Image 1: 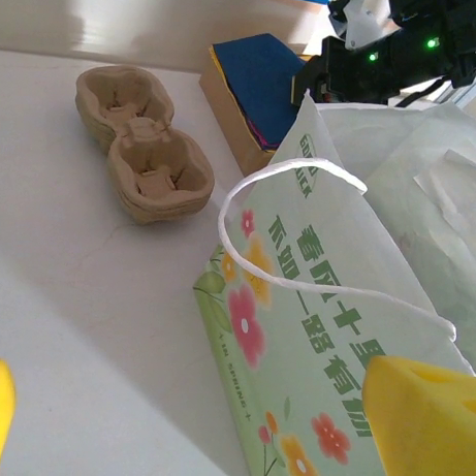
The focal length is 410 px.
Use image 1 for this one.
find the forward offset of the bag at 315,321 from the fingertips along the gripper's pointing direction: Around 4.7 in.
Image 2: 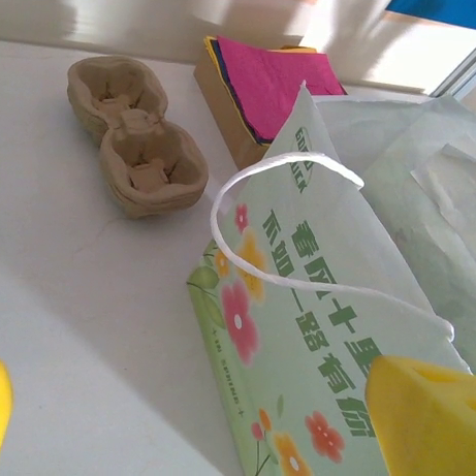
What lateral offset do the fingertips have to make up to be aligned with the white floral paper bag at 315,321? 2.8 in to the right.
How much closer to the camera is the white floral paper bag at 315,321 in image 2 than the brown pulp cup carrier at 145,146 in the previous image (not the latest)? 8.9 in.
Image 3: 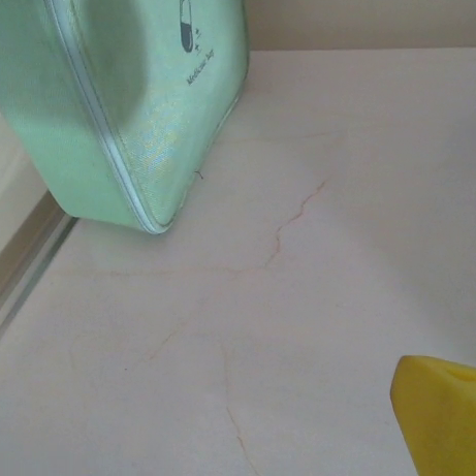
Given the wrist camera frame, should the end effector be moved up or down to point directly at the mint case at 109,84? Up.
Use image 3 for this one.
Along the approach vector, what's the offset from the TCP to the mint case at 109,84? Around 6.9 in.
